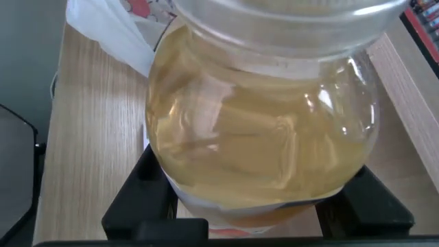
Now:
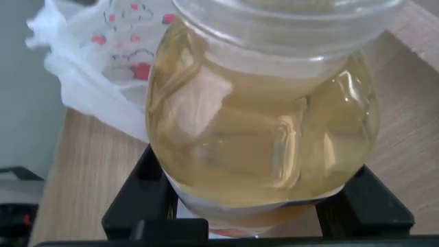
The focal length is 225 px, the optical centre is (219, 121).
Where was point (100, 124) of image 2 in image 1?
[100, 50]
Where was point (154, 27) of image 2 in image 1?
out of view
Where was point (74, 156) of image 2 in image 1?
[77, 76]
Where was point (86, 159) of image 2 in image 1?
[90, 81]
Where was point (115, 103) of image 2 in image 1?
[133, 34]
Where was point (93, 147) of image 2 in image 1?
[95, 72]
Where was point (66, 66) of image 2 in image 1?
out of view
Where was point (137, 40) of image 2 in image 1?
out of view
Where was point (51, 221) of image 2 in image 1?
[63, 131]
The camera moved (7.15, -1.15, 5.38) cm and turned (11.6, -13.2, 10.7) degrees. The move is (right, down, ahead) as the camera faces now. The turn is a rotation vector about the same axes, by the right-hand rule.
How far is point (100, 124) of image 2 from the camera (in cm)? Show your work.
Match in image 1: (100, 50)
Lens distortion: small
Without the rotation = (100, 50) rotated by (-11.6, 13.2, -10.7) degrees = (157, 117)
Disparity in x = 157 − 100 = 57 px
Pixels from centre = 157 − 219 = -62 px
Depth = (focal length × move right − pixels from centre × move ahead) ÷ disparity = (225 × 7.15 − (-62) × 5.38) ÷ 57 = (1608.75 − (-333.56)) ÷ 57 = 1942.31 ÷ 57 = 34.1 cm
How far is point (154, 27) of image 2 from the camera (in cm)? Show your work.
Match in image 1: out of view, so can't triangulate
Estimated depth ≈ 38.2 cm
